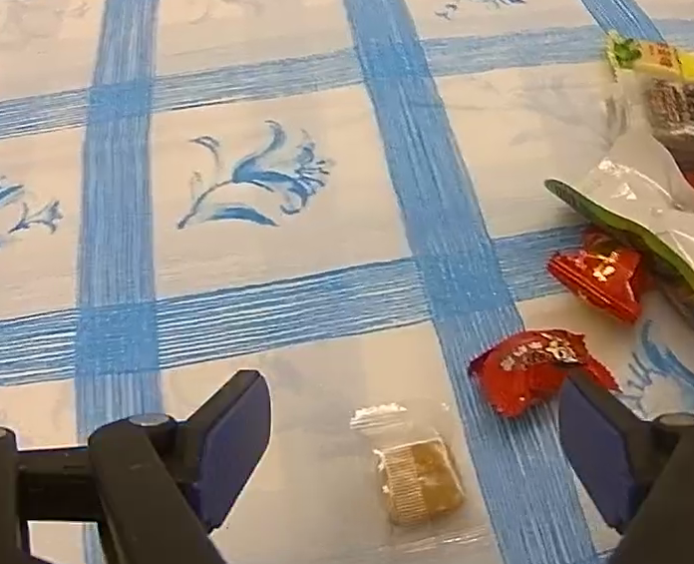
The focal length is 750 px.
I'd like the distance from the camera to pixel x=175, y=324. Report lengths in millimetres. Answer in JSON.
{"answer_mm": 243}
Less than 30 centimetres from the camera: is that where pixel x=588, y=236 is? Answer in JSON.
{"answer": true}
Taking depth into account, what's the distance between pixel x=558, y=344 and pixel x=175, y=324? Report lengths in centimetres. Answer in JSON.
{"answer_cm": 12.3}
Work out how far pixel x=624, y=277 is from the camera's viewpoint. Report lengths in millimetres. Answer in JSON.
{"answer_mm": 223}
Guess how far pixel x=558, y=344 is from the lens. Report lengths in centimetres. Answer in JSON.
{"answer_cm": 21.7}
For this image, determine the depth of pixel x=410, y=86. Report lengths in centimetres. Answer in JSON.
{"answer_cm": 30.1}
